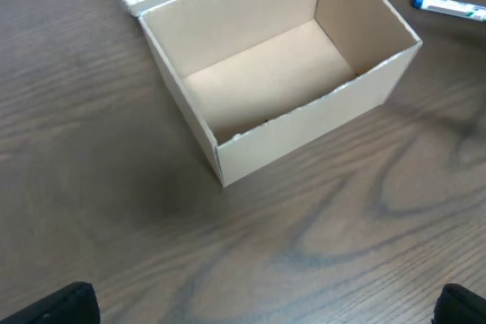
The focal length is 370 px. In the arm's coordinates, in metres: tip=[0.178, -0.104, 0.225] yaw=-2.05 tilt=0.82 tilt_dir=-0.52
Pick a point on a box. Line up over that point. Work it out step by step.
Box: at (284, 44)
Where the gripper would land: (251, 308)
Gap right in the image ≈ 0.032 m
Gap up in the image ≈ 0.276 m
Image right, in the arm's axes = (cos(yaw), sin(yaw)) = (cos(-2.05), sin(-2.05)) = (-0.461, -0.887)
Image up, in the arm's axes = (-sin(yaw), cos(yaw)) = (0.887, -0.461)
Move = gap right × image right + gap up × image up = 0.032 × (-0.461, -0.887) + 0.276 × (0.887, -0.461) = (0.230, -0.156) m
Goal = tip + move = (0.178, -0.104) + (0.230, -0.156) = (0.408, -0.260) m
Length of the move = √(0.230² + (-0.156)²) = 0.278 m
Lined up already (within 0.02 m)? 0.278 ≥ 0.02, so no
